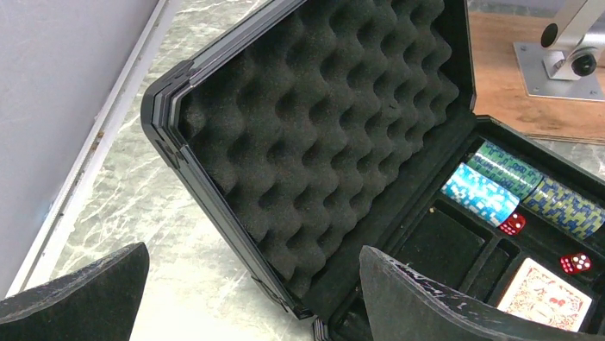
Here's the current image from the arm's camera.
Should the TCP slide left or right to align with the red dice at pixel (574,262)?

I'm going with right.

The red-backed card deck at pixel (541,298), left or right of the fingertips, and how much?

26.6 centimeters right, more or less.

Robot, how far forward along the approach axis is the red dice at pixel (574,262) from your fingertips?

Something like 11.4 centimeters.

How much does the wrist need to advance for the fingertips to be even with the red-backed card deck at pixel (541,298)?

Approx. 7.8 centimeters.

